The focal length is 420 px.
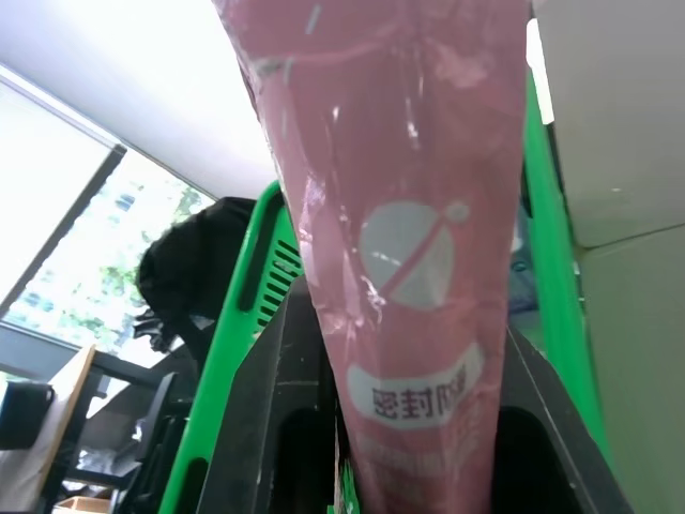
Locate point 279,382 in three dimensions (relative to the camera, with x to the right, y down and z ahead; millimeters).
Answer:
(-9, 18, 61)

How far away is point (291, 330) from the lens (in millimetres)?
67

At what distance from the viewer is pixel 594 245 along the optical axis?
0.31 metres

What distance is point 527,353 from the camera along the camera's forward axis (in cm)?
7.0

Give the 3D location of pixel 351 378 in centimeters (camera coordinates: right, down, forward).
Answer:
(0.1, 1.6, 5.7)

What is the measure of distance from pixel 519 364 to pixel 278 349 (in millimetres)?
39

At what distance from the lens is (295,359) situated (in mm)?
63

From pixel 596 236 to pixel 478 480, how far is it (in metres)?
0.31

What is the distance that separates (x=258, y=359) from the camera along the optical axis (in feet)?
0.21

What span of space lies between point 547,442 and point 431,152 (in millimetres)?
42

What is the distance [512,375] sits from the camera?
66 millimetres

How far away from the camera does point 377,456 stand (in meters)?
0.06

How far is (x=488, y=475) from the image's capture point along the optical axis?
0.06 m

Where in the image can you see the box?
[551,252]
